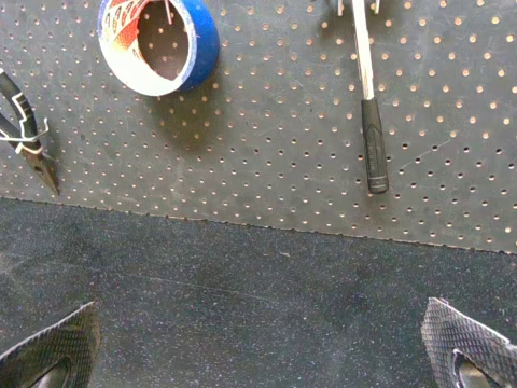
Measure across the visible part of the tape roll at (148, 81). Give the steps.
Real size ≈ 10.1 cm
Edges: (101, 47), (218, 47)
Apparent size = 218 - 101 = 117 px
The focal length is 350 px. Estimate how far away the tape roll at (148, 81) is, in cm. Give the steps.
Depth = focal length · real size / apparent size = 350 · 10.1 / 117 = 30.2 cm
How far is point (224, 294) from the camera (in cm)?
31.5
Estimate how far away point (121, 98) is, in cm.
37.7
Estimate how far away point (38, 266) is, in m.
0.36
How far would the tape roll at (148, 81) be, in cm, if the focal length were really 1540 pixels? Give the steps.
Depth = focal length · real size / apparent size = 1540 · 10.1 / 117 = 132.9 cm
